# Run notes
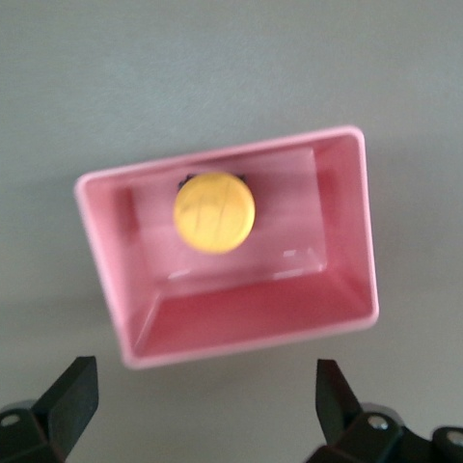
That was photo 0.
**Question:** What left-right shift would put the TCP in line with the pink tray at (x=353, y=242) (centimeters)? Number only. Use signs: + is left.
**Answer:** -8.2

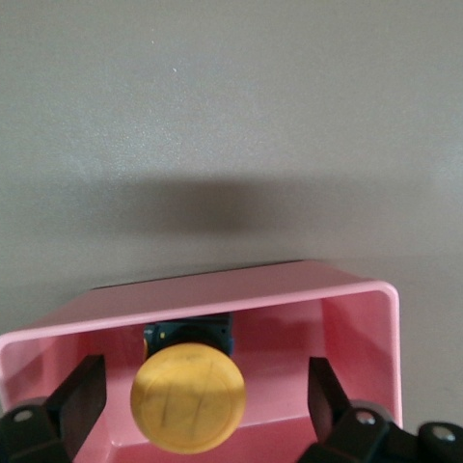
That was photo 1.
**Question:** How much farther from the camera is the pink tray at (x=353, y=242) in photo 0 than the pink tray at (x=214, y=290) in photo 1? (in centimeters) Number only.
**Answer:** 6.7

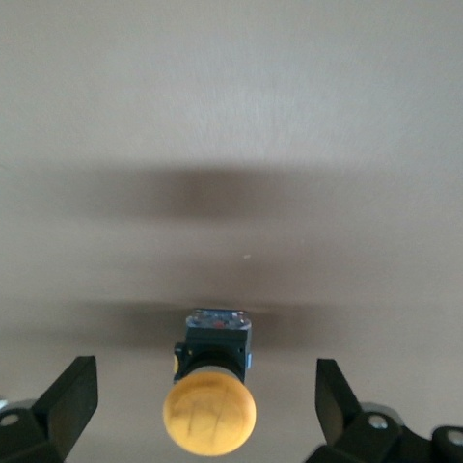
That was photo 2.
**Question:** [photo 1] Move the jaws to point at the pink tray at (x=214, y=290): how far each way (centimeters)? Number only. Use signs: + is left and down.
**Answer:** [-0.2, -3.6]

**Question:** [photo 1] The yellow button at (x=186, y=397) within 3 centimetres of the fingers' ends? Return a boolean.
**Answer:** false

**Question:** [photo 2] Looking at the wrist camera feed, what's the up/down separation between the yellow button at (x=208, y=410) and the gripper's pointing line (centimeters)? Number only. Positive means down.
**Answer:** 0.8

